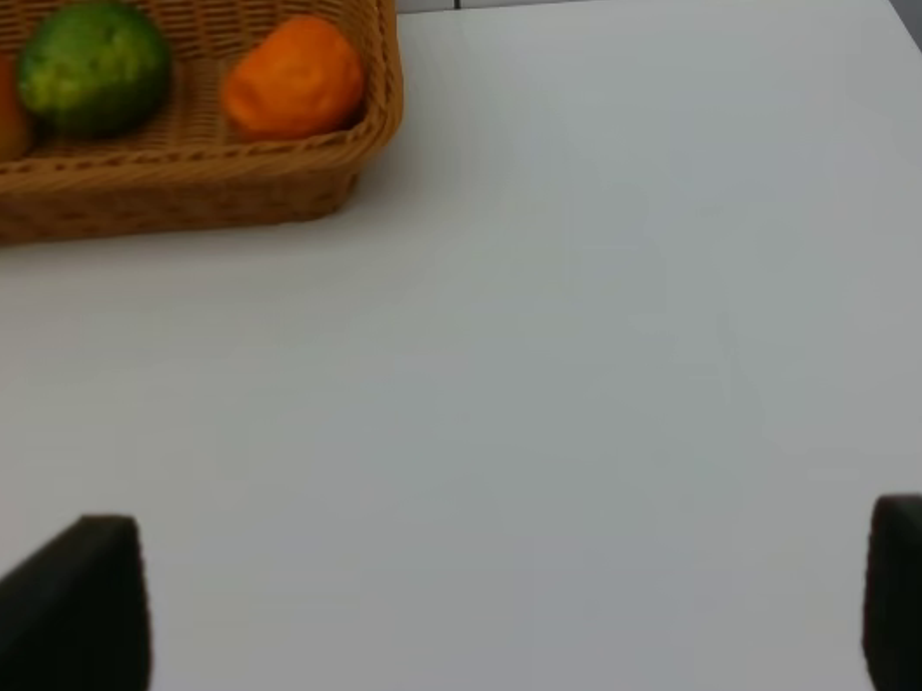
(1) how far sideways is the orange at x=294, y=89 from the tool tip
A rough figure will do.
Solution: 9 centimetres to the left
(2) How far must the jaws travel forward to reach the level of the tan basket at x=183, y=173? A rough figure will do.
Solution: 37 centimetres
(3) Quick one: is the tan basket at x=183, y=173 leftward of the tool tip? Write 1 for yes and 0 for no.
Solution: 1
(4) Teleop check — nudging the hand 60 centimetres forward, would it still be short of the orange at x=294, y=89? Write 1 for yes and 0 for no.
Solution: 0
